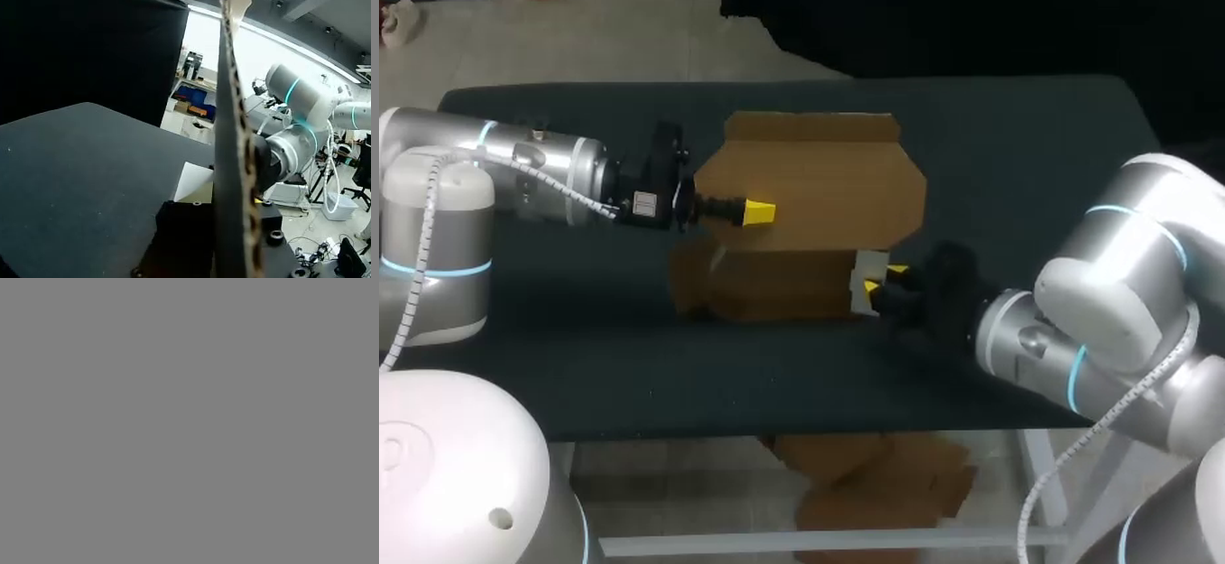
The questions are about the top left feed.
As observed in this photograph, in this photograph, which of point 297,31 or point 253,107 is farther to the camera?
point 297,31

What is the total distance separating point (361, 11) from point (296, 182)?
347.6cm

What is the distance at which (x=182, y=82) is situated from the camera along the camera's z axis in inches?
172.12

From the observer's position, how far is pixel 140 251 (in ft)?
0.788

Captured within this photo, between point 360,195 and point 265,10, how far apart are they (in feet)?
14.820

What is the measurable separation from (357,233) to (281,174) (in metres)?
2.310

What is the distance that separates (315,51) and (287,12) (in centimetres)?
133.4

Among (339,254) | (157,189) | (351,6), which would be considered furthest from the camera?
(351,6)

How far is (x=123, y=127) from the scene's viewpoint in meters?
0.639

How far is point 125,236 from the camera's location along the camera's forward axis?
0.256m

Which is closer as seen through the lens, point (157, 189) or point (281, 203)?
point (157, 189)

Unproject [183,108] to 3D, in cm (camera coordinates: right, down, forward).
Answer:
(-4.6, -67.6, 425.3)

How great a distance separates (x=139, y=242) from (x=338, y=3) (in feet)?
14.195

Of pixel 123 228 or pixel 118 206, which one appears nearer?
pixel 123 228

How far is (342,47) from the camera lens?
3.336m

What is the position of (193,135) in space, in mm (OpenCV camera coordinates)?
(102, -40, 2420)

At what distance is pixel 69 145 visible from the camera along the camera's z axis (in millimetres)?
418

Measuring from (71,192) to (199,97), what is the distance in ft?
14.008

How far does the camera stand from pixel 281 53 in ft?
13.387

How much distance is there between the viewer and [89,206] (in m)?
0.284

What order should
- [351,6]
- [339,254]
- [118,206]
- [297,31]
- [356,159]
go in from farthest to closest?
[356,159] > [297,31] > [351,6] > [339,254] > [118,206]

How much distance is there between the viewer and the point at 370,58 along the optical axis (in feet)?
9.480

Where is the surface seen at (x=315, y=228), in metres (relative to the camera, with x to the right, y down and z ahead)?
(1.250, 0.971, 1.458)
